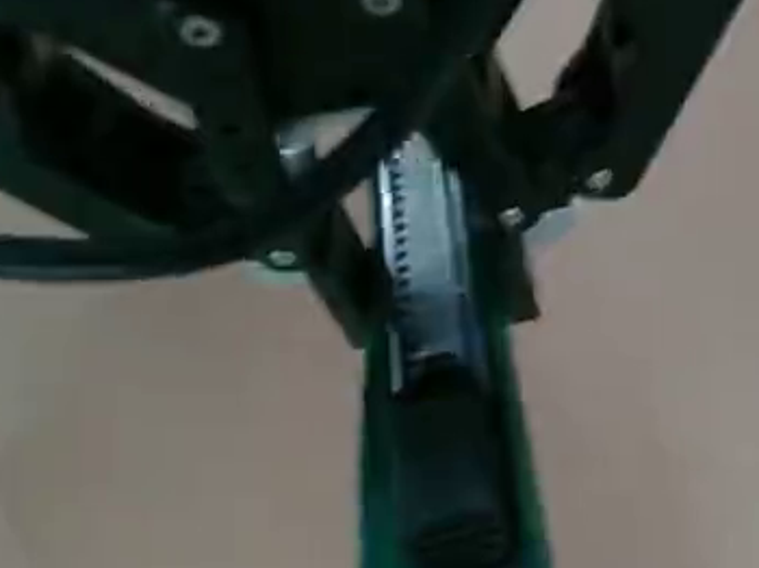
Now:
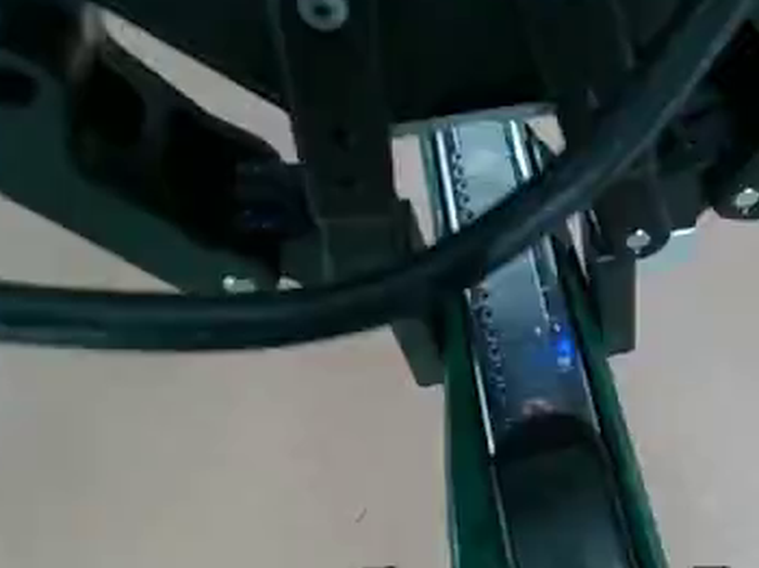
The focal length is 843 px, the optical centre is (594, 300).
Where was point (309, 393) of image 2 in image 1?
[308, 393]
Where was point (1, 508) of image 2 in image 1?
[15, 506]
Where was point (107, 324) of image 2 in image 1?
moved
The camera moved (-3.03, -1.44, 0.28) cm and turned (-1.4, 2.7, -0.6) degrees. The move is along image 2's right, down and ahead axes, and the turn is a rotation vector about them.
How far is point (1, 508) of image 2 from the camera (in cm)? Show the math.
In image 1: (15, 506)
Lens distortion: too large to triangulate
Depth by eye ≈ 53.9 cm
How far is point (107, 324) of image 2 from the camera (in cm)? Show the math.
In image 1: it moved, so can't triangulate
Depth by eye ≈ 9.8 cm
